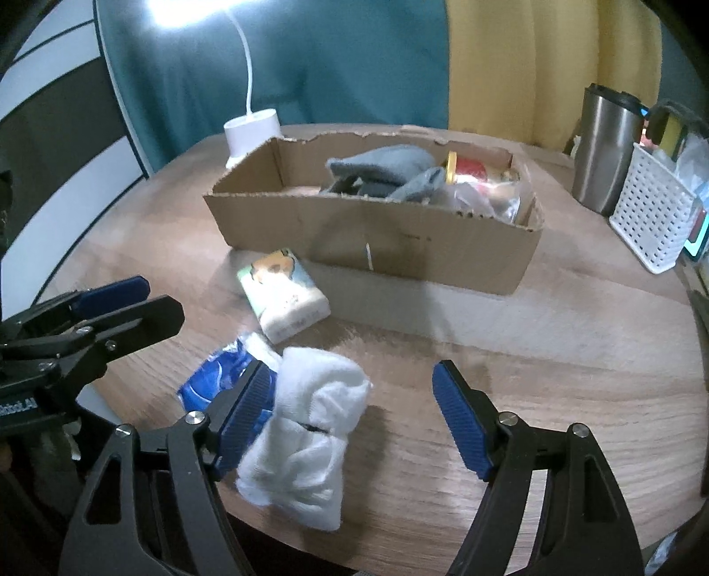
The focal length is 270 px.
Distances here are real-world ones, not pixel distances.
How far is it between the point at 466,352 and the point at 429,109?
45.7cm

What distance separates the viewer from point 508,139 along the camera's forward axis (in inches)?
15.51

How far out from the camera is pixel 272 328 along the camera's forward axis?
164 millimetres

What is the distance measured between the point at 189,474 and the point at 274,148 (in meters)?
0.31

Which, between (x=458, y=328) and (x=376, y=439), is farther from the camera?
(x=458, y=328)

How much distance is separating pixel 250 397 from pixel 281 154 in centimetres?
27.1

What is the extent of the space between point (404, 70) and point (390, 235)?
40.3cm

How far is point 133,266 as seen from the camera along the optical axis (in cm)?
26.2

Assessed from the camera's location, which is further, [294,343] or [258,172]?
[258,172]

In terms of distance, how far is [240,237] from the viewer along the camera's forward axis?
228mm

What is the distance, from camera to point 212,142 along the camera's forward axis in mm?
537

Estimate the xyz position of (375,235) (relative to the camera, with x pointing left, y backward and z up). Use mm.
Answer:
(-15, -176, 35)

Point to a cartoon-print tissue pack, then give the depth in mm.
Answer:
(283, 294), 175 mm

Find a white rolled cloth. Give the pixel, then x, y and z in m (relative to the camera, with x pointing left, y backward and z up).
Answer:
(309,430), at (0.020, -0.113, -0.065)

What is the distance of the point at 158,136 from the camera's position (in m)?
0.47

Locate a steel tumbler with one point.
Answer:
(607, 146)

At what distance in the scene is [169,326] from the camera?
100 mm

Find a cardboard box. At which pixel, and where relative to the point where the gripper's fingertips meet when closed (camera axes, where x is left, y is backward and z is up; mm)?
[399,247], offset (-30, -49, 64)

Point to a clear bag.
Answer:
(482, 202)

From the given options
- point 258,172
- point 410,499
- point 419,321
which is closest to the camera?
point 410,499

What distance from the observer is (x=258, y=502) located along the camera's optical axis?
93 mm

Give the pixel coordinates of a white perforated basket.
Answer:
(652, 217)

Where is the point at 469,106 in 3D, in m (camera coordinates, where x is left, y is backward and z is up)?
(-0.208, -0.373, 0.327)
